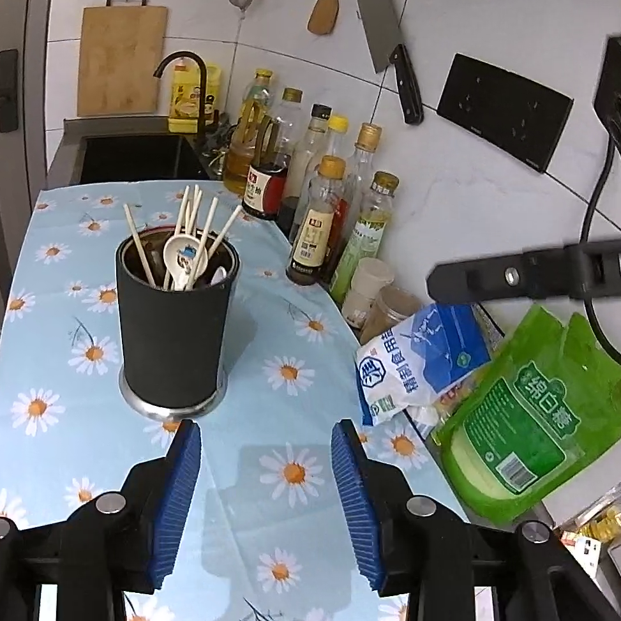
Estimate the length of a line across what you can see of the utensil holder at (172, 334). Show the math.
Real size ≈ 9.4 cm
Edges: (121, 327), (224, 331)
Size in pixels = √((224 - 121)² + (331 - 327)²) = 103 px
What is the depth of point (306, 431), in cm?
41.6
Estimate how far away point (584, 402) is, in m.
0.27
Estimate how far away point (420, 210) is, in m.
0.48
